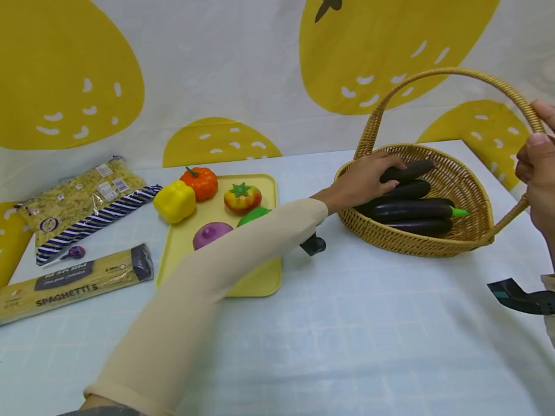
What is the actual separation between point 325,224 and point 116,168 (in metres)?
0.48

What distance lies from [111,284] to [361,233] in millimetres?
456

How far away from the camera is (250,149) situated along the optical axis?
0.64 meters

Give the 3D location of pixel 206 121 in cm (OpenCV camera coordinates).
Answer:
(-15.8, -21.2, 57.7)

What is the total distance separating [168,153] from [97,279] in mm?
351

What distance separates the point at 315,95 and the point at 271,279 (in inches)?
15.98

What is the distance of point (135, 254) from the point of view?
465 mm

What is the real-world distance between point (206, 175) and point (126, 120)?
224 millimetres

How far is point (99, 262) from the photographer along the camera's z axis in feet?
1.48

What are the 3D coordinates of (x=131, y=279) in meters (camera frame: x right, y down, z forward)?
(-0.255, 0.140, 0.449)

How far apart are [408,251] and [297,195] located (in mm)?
240

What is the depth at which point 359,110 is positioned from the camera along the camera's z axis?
0.59 m

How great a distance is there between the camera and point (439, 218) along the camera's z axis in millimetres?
491

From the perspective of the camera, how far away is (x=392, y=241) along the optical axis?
472mm

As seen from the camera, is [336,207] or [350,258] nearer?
[336,207]

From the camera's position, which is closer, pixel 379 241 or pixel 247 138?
pixel 379 241

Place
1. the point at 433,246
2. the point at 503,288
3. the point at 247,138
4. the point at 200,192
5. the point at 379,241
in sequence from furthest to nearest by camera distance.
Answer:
the point at 247,138 → the point at 200,192 → the point at 379,241 → the point at 433,246 → the point at 503,288

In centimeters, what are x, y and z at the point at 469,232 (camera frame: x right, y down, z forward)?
(33.4, 4.8, 50.1)

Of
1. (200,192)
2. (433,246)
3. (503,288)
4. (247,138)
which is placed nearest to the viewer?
(503,288)

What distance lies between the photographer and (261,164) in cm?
67.3

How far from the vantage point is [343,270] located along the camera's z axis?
48.4cm

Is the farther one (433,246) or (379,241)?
(379,241)

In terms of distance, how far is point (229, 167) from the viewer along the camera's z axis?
672 mm
